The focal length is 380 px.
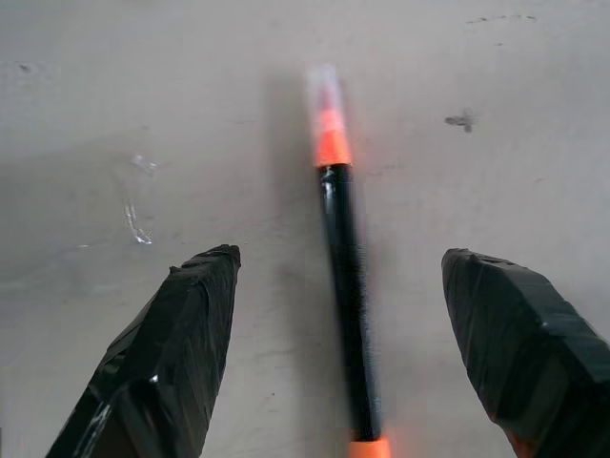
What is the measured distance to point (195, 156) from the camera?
12.8cm

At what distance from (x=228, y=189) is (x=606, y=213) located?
4.46 inches

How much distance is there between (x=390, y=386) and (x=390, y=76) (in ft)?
0.314

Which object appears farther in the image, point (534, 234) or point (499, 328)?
point (534, 234)

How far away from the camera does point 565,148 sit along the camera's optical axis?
11.3 cm

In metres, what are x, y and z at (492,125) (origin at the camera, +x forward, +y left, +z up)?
(0.117, -0.060, 0.033)

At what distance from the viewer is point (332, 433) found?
0.110m

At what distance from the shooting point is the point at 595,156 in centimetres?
11.0

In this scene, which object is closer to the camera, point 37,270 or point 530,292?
point 530,292

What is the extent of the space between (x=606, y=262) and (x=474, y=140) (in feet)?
0.165

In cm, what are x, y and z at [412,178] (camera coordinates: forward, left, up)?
(11.6, -3.5, 1.6)

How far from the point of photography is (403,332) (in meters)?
0.109

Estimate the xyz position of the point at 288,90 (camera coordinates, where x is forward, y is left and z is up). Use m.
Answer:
(0.123, 0.004, 0.046)

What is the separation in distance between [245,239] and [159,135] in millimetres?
49

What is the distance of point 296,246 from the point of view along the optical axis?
0.386 feet

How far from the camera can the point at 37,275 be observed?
135mm

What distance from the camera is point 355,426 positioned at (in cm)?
10.9

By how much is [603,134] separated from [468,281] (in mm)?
71

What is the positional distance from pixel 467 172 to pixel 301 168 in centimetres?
5.2

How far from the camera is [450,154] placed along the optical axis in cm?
11.7

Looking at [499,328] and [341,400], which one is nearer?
[499,328]
